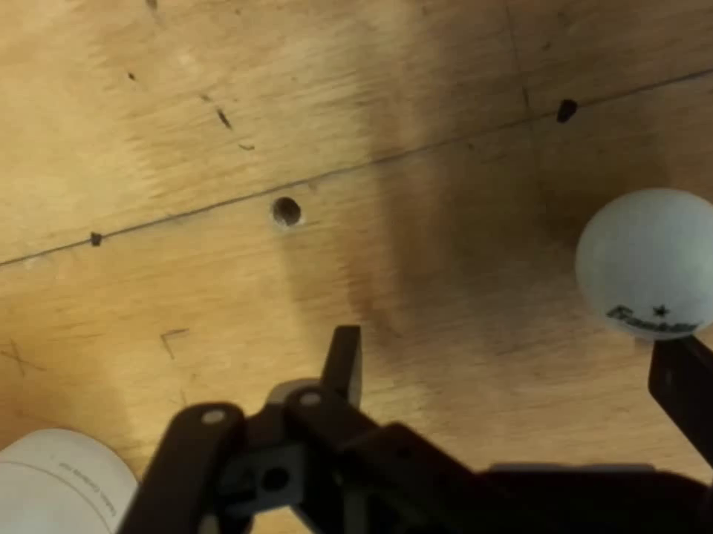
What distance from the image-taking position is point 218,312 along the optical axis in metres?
0.197

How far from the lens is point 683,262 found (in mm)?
122

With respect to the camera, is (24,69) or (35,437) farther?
(35,437)

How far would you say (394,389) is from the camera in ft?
0.634

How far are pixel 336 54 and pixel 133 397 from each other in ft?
0.494

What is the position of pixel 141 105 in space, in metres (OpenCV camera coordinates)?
(-0.066, -0.050, 0.177)

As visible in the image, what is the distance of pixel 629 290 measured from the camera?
12.9 centimetres

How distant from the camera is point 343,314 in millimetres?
187

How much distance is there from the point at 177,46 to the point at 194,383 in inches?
4.64

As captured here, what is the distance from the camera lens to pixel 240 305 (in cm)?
19.5

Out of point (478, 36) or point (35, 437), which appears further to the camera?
point (35, 437)

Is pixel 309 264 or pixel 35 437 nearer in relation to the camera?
pixel 309 264

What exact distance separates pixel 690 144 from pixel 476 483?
0.119 meters

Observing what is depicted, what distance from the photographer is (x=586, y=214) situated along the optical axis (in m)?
0.158

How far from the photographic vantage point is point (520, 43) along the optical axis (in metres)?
0.146

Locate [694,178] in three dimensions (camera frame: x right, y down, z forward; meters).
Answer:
(0.097, -0.025, 0.148)

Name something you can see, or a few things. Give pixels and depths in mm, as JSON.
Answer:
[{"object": "white ball", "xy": [659, 263], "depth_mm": 125}, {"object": "cup", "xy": [32, 489], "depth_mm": 198}]

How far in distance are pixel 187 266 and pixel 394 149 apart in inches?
3.27
